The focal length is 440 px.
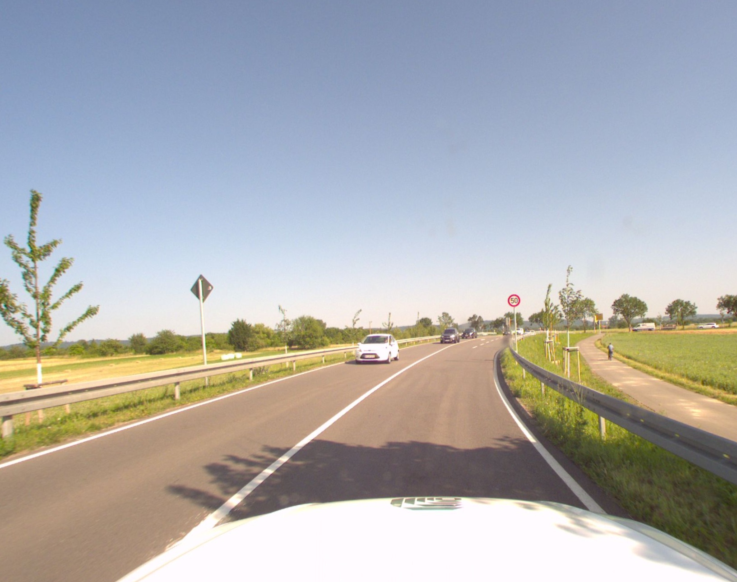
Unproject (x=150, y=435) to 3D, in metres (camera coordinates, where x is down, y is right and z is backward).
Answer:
(2.20, -3.26, -6.96)

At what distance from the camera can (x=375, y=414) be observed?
311 inches

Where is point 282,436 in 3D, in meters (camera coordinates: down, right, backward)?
(2.11, -1.21, -6.40)

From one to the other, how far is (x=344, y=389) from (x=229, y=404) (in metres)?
3.13

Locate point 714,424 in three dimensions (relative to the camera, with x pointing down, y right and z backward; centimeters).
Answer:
(410, 1089, -1223)

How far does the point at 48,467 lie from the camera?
212 inches

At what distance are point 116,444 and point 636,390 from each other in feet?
69.2

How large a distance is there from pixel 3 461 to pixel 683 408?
1865 centimetres

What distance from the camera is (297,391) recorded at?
1152 cm

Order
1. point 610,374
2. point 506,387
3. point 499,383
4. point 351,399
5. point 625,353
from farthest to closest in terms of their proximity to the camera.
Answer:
point 625,353, point 610,374, point 499,383, point 506,387, point 351,399

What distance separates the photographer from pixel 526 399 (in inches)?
357

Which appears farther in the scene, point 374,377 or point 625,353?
point 625,353

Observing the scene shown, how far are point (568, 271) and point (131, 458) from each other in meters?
18.3

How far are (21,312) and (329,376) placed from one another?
8.16 m

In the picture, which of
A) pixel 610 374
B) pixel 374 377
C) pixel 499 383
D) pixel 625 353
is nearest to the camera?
pixel 499 383

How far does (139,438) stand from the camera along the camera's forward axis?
6743 millimetres

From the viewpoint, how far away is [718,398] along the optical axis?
16.3m

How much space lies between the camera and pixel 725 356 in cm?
3025

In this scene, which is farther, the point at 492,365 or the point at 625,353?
the point at 625,353

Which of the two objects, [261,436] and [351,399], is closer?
[261,436]

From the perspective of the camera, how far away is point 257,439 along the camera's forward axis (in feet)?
20.9

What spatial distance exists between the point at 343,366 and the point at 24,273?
1164cm

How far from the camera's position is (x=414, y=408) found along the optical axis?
333 inches
